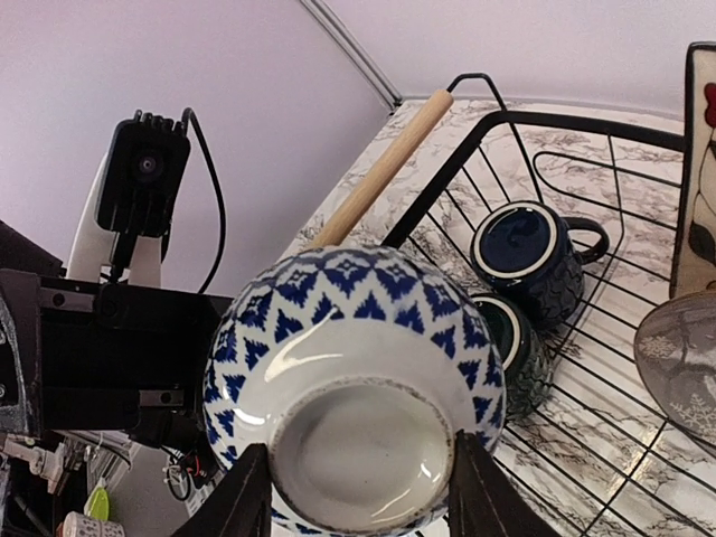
(1) Pixel (145, 321) and pixel (327, 274): which is further from the camera?
Solution: pixel (145, 321)
(2) Pixel (520, 453) and pixel (69, 399): which is further from the camera?
Solution: pixel (520, 453)
(3) Pixel (139, 219) and pixel (669, 398): which is further from the camera?
Solution: pixel (669, 398)
(4) How far would I have to move to get from pixel (67, 382) to pixel (69, 399) in a straight line (centimeters)? Digits only.
Solution: 0.8
